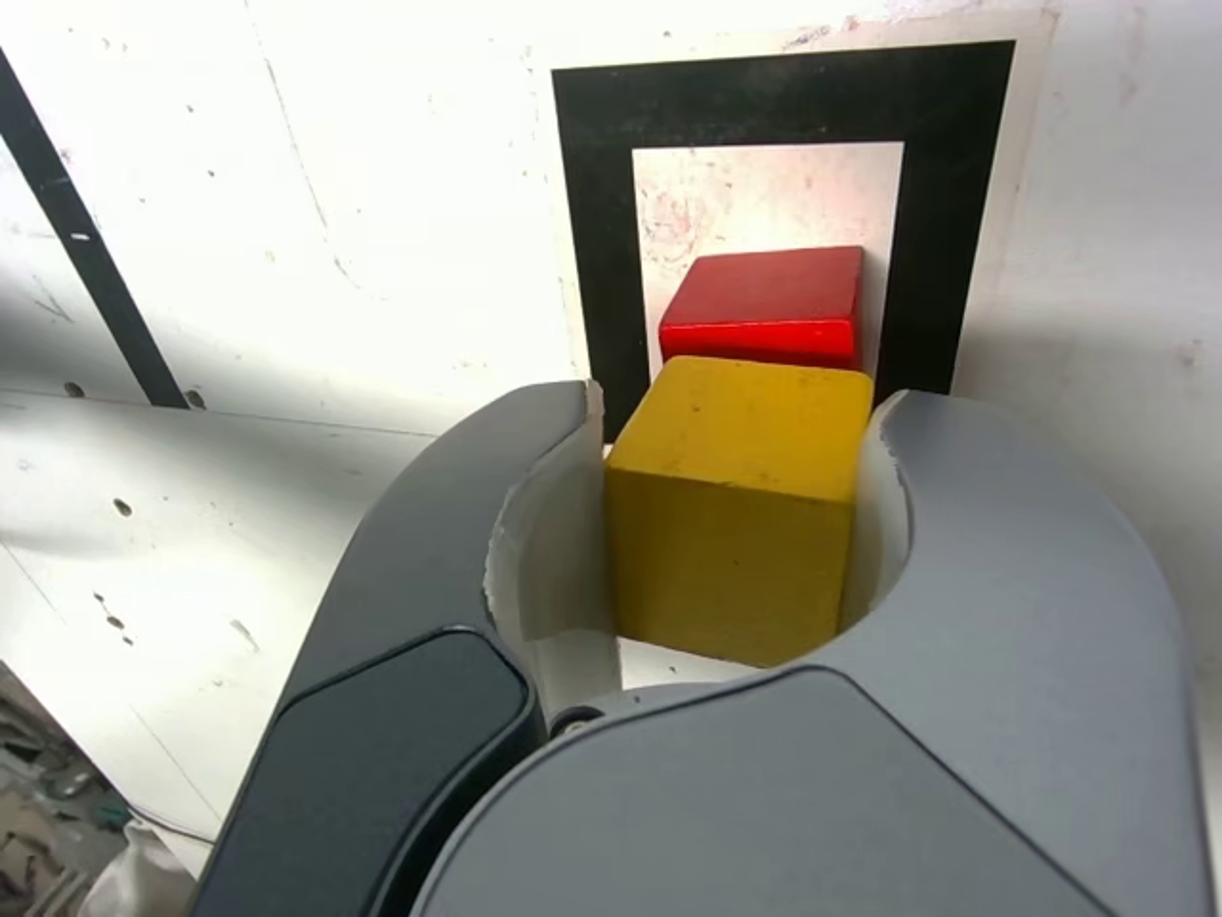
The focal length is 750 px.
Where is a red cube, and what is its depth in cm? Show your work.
Pixel: (766, 304)
Opposite edges: (667, 307), (860, 307)
Size in the image = 860 - 667 = 193 px
Real size ≈ 4.1 cm
Depth = focal length * real size / size in the image = 750 * 4.1 / 193 = 15.9 cm
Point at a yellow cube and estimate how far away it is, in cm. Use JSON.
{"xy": [737, 501], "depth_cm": 11.3}
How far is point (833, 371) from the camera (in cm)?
13.6
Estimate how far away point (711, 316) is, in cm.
15.9
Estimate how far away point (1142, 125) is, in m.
0.145
